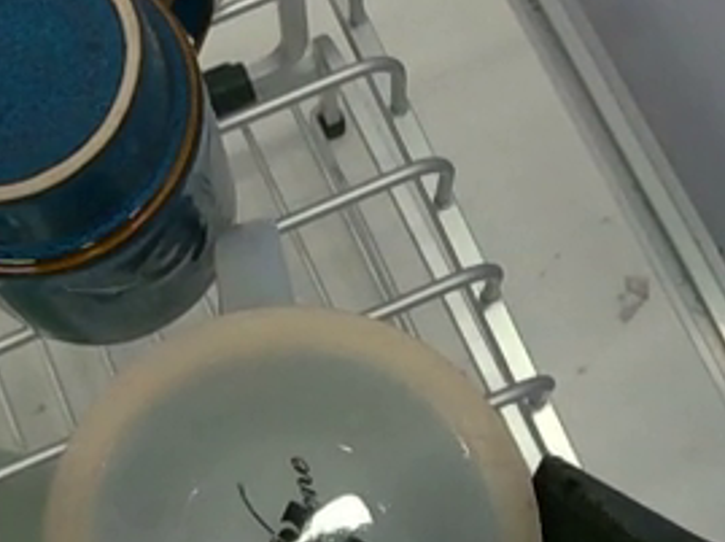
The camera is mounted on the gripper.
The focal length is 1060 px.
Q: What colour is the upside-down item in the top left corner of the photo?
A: It is dark blue with a brown rim line.
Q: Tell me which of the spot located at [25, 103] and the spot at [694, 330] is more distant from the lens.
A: The spot at [694, 330]
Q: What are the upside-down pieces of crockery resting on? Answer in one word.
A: Rack
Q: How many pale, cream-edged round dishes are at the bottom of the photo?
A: Just one
